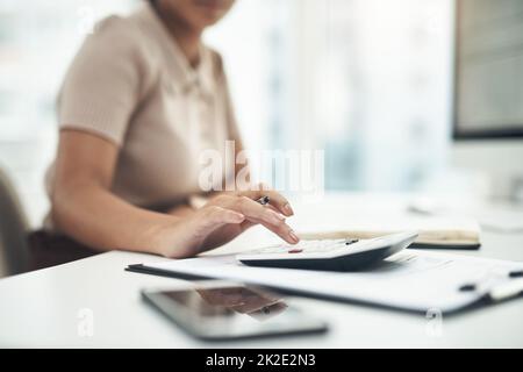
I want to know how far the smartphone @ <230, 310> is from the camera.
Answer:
The depth of the smartphone @ <230, 310> is 684mm.
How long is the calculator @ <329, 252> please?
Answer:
The actual length of the calculator @ <329, 252> is close to 171mm.
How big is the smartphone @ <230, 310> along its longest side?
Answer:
From one end to the other, the smartphone @ <230, 310> is roughly 148mm.
